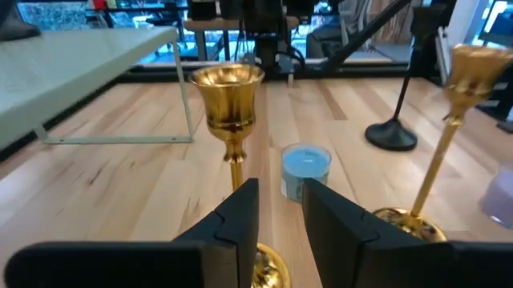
Prompt: Which way is the blue candle @ (305, 158), left or right of the gripper jaws? Tell me briefly.
Response: The blue candle @ (305, 158) lies to the gripper's right.

Prompt: fingers to the gold candle stick holder @ (479, 62) how far
Use a full sentence.
Response: The Euclidean distance from the gripper fingertips to the gold candle stick holder @ (479, 62) is 13.1 centimetres.

Prompt: In 3D, how far are the fingertips from the gold stem @ (453, 124)? Use a full sentence.
Response: The gap from the gripper tips to the gold stem @ (453, 124) is around 12.7 centimetres.

Prompt: After a 9.8 centimetres push forward along its pointing axis, is the end effector still shy of the blue candle @ (305, 158)? Yes or no?
Response: yes

